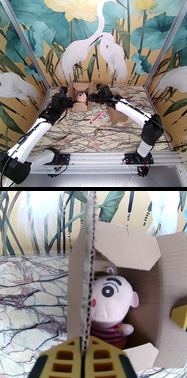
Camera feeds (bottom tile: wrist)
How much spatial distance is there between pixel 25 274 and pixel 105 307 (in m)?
0.368

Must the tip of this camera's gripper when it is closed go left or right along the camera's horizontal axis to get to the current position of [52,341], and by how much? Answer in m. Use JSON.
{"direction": "left", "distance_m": 0.104}

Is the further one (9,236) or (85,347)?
(9,236)

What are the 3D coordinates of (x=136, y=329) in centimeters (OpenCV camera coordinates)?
(9.1, 9.4, 23.1)

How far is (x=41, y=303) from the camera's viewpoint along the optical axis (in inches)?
14.69

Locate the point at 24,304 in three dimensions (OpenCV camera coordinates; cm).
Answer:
(-22.8, 6.8, 35.8)

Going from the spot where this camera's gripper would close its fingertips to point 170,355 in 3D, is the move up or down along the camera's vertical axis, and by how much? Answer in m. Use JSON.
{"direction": "down", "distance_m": 0.079}

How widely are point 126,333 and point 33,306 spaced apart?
0.985 ft

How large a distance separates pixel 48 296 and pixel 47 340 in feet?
0.495

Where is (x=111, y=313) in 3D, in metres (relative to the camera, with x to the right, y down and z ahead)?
(0.031, 0.049, 0.203)

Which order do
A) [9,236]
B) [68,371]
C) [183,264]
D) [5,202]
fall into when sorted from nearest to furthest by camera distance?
[68,371], [183,264], [5,202], [9,236]

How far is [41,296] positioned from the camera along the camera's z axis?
388 mm

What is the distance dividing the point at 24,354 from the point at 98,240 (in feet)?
1.169

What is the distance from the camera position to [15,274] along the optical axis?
413 millimetres

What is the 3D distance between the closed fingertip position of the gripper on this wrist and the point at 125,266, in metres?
0.095

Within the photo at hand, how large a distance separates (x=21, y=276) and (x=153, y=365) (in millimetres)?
504

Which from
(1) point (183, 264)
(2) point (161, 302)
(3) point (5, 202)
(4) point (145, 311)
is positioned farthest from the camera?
(3) point (5, 202)

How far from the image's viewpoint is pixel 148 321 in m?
0.200

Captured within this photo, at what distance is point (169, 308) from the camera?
161 mm

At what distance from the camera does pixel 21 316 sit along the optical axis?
1.087 ft

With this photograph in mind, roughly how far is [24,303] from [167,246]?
1.386 ft

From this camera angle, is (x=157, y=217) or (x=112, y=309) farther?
(x=157, y=217)

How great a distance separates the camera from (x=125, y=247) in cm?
14.6

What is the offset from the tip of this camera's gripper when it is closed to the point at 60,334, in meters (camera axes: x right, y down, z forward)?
(-0.081, 0.108, 0.239)

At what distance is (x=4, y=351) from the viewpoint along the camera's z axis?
25.1 cm

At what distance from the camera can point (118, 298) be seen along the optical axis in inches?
8.09

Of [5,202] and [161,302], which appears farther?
[5,202]
